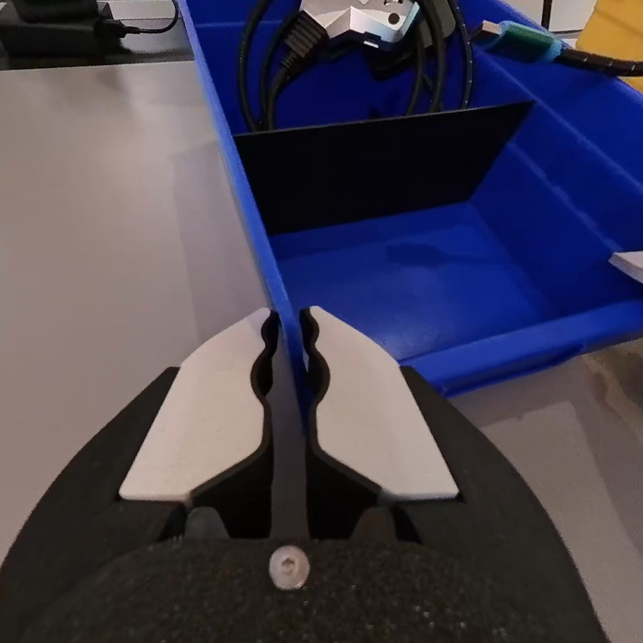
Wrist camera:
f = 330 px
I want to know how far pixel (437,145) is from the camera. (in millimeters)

226

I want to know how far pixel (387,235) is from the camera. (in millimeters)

258

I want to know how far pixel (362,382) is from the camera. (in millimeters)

90

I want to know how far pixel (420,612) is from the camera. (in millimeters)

44

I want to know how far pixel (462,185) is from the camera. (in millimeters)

267

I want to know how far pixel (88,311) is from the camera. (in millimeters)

196

